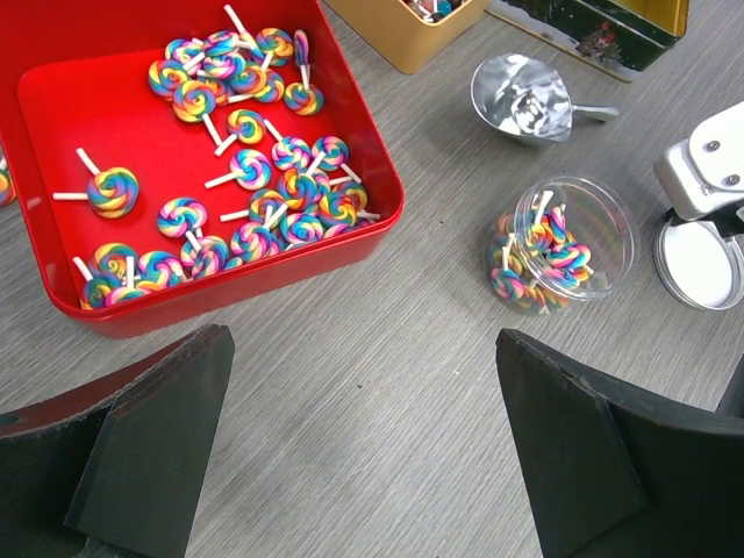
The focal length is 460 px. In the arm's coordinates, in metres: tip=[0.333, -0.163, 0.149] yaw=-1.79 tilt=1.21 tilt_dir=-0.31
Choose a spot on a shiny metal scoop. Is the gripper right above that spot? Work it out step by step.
Shiny metal scoop: at (517, 93)
Going straight down, the gripper lands at: (312, 382)
Error right in the image ≈ 0.137 m
Error up in the image ≈ 0.206 m
Image right, in the arm's axes = (cos(yaw), sin(yaw)) = (cos(-1.79), sin(-1.79)) = (-0.217, -0.976)
Image up, in the arm's axes = (-sin(yaw), cos(yaw)) = (0.976, -0.217)
Move = error right · image right + error up · image up = 0.137 · (-0.217, -0.976) + 0.206 · (0.976, -0.217) = (0.171, -0.178) m
New position = tip + move = (0.333, -0.163) + (0.171, -0.178) = (0.504, -0.341) m
Length of the move = √(0.171² + (-0.178)²) = 0.247 m
Lined up (within 0.02 m)? 0.247 ≥ 0.02, so no
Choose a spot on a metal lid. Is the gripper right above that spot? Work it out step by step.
Metal lid: at (699, 264)
Going straight down, the gripper lands at: (312, 382)
Error right in the image ≈ 0.320 m
Error up in the image ≈ 0.104 m
Image right, in the arm's axes = (cos(yaw), sin(yaw)) = (cos(-1.79), sin(-1.79)) = (-0.217, -0.976)
Image up, in the arm's axes = (-sin(yaw), cos(yaw)) = (0.976, -0.217)
Move = error right · image right + error up · image up = 0.320 · (-0.217, -0.976) + 0.104 · (0.976, -0.217) = (0.032, -0.335) m
New position = tip + move = (0.333, -0.163) + (0.032, -0.335) = (0.365, -0.498) m
Length of the move = √(0.032² + (-0.335)²) = 0.337 m
Lined up (within 0.02 m)? 0.337 ≥ 0.02, so no
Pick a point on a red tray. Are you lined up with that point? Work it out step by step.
Red tray: at (73, 86)
Going straight down, the gripper lands at: (312, 382)
Error right in the image ≈ -0.159 m
Error up in the image ≈ 0.178 m
Image right, in the arm's axes = (cos(yaw), sin(yaw)) = (cos(-1.79), sin(-1.79)) = (-0.217, -0.976)
Image up, in the arm's axes = (-sin(yaw), cos(yaw)) = (0.976, -0.217)
Move = error right · image right + error up · image up = -0.159 · (-0.217, -0.976) + 0.178 · (0.976, -0.217) = (0.208, 0.117) m
New position = tip + move = (0.333, -0.163) + (0.208, 0.117) = (0.541, -0.046) m
Length of the move = √(0.208² + 0.117²) = 0.239 m
Lined up (within 0.02 m)? 0.239 ≥ 0.02, so no
